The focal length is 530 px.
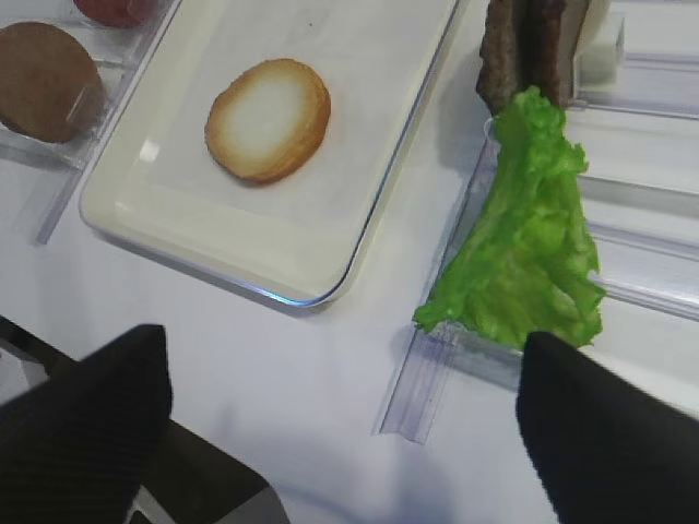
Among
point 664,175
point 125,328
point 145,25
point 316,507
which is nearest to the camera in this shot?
point 664,175

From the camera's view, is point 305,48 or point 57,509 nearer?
point 57,509

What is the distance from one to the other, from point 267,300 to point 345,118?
0.440 feet

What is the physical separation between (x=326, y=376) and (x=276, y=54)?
251 mm

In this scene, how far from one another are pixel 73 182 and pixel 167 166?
0.109m

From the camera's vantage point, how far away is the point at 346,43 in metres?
0.387

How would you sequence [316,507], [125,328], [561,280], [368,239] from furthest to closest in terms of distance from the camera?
[125,328]
[368,239]
[316,507]
[561,280]

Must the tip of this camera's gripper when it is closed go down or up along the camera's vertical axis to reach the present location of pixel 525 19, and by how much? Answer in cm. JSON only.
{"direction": "up", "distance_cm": 12.6}

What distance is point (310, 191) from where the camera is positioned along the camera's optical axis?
1.170 ft

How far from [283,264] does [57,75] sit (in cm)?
27.1

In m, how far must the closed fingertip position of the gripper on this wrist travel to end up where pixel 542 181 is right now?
0.122

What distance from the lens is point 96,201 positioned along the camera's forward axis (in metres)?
0.425

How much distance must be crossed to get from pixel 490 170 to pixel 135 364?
246 millimetres

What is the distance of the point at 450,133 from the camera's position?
329mm

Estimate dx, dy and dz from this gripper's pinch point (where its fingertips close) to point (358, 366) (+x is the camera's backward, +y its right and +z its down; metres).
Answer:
(-0.181, 0.004, 0.044)

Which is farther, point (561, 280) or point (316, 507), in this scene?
point (316, 507)

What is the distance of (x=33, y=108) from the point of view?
436mm

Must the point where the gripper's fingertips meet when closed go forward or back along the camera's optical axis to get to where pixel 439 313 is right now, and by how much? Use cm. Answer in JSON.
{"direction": "forward", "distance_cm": 10.2}

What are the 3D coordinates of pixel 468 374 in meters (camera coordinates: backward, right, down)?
(-0.275, 0.059, 0.067)

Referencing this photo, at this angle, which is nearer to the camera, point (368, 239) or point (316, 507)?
point (316, 507)

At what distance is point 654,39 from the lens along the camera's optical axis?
0.293 m

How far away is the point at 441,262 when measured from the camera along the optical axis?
0.301m

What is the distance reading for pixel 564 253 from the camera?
0.208 m

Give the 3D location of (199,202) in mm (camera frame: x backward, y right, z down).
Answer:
(-398, -114, -32)

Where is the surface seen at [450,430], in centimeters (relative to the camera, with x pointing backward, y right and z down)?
(-27.0, 4.9, 9.3)

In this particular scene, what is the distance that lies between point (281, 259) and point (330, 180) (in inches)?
2.41

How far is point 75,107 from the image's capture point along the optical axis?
0.458 metres
